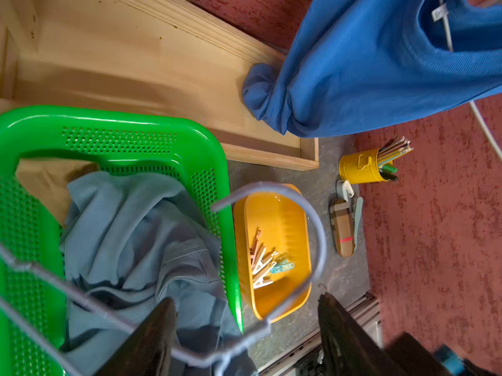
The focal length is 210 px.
How far should I advance the hand so its fingertips are level with the basket @ (x=129, y=143) in inches? Number only.
9.2
How much left-right adjustment before the fingers are lined up with the basket @ (x=129, y=143) in inches?
left by 6.6
find the forward offset of the small white label @ (x=439, y=16) from the fingertips along the gripper's pointing direction
Measure in inches. Number only.
9.8
